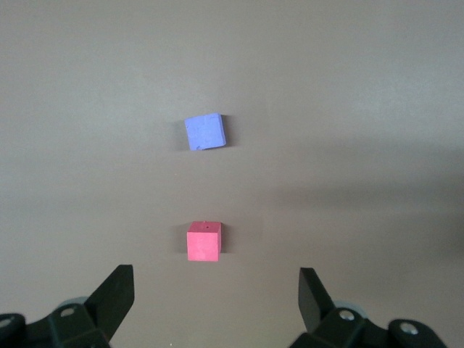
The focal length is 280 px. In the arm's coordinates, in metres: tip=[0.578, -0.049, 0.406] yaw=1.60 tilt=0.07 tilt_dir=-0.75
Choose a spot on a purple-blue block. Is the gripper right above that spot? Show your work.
Purple-blue block: at (205, 130)
Spot straight below the gripper: (239, 179)
Gap right in the image ≈ -0.057 m
Gap up in the image ≈ 0.100 m
Image right, in the arm's axes = (cos(yaw), sin(yaw)) = (cos(1.60), sin(1.60)) = (-0.029, 1.000)
Image up, in the arm's axes = (-sin(yaw), cos(yaw)) = (-1.000, -0.029)
Move = gap right · image right + gap up · image up = -0.057 · (-0.029, 1.000) + 0.100 · (-1.000, -0.029) = (-0.098, -0.060) m
New position = tip + move = (0.578, -0.049) + (-0.098, -0.060) = (0.480, -0.109) m
Distance to move = √((-0.098)² + (-0.060)²) = 0.115 m
Lined up (within 0.02 m)? 0.115 ≥ 0.02, so no
